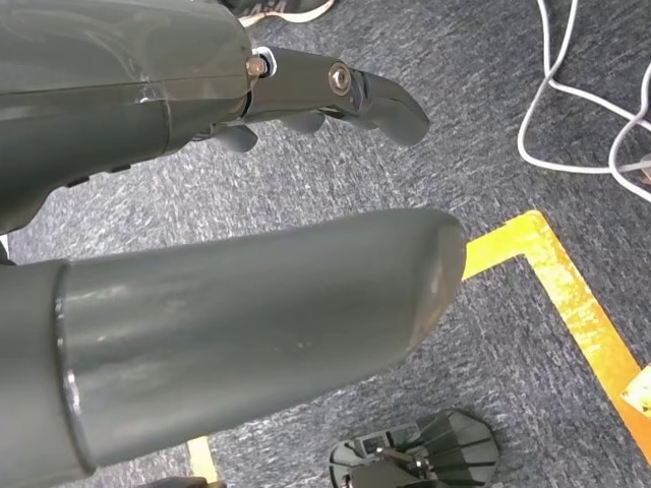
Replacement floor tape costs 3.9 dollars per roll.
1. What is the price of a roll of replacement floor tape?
A roll of replacement floor tape costs 3.9 dollars.
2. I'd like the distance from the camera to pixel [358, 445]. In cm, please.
Looks like 55.9cm.
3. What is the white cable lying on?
The grey carpet
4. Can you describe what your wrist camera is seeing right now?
I see the dark grey fingers of a robotic hand reaching in from the left, above a grey carpeted floor. Yellow tape is stuck to the floor, and a white cable lies in loops at the upper right. Part of a shoe shows at the top edge, and a dark ribbed object is near the bottom.
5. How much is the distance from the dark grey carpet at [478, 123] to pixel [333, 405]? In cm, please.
Roughly 42.7cm in a straight line.
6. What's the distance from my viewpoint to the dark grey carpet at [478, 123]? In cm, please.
About 59.5cm from the camera.
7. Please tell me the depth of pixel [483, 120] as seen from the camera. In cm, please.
About 59.3cm.
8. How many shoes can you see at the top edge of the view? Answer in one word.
One
